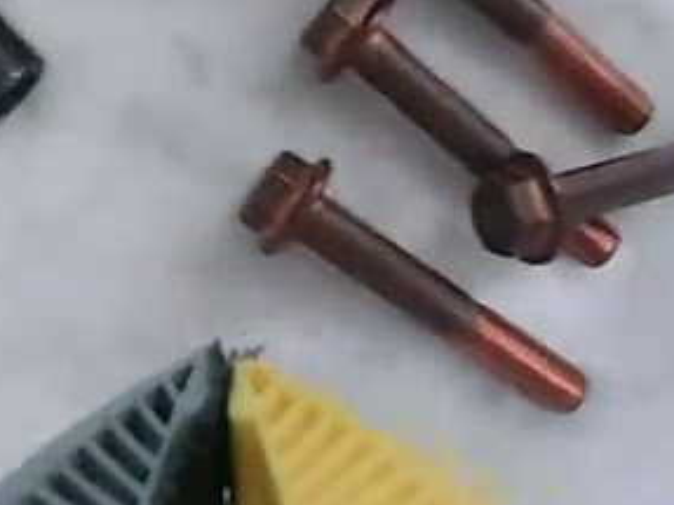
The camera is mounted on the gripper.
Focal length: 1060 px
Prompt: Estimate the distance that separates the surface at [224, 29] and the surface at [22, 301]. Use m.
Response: 0.063m or so.

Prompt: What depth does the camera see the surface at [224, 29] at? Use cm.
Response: 19.9cm or so.

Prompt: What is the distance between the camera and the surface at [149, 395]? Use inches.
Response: Maybe 4.7in.

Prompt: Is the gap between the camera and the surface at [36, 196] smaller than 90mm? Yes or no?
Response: No

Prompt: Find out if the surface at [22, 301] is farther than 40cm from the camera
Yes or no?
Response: No

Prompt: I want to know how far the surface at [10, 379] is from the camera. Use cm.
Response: Estimated at 18.4cm.

